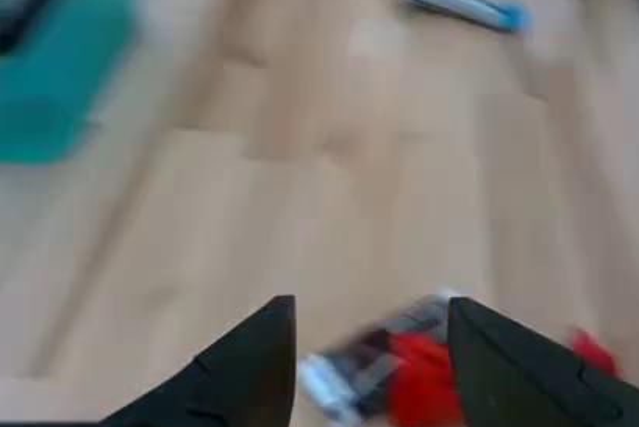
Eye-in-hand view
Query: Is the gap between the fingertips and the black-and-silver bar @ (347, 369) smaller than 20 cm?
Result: Yes.
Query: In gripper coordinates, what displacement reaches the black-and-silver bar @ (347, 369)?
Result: Left: 0.3 cm, down: 6.1 cm, forward: 6.7 cm.
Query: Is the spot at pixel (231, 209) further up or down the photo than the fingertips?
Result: Up.
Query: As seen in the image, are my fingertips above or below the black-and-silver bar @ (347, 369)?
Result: Above.
